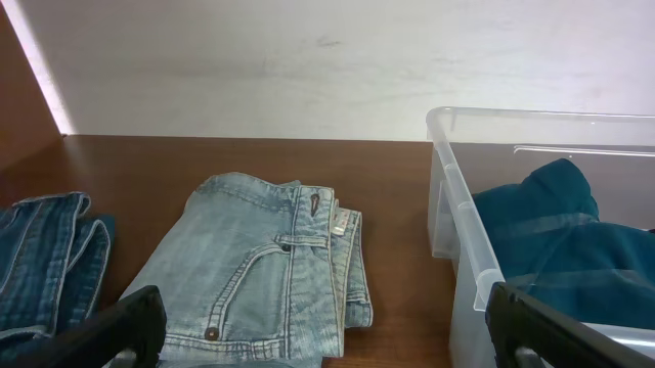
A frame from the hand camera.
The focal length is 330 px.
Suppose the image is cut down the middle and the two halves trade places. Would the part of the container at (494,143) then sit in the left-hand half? Yes.
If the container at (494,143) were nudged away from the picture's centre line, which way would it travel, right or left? Right.
